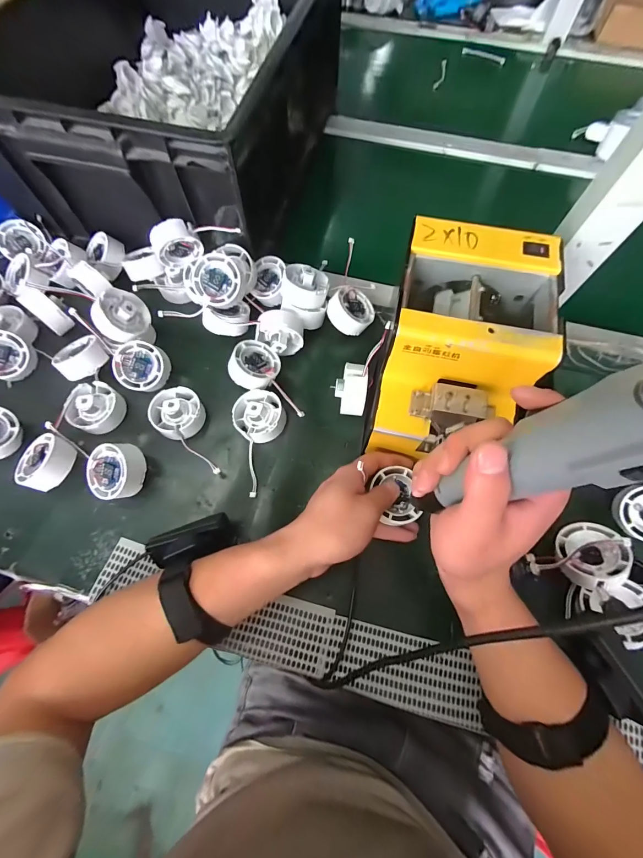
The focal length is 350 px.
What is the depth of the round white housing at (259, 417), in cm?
37.2
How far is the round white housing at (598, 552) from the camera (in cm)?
31.6
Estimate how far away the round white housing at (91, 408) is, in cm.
38.4
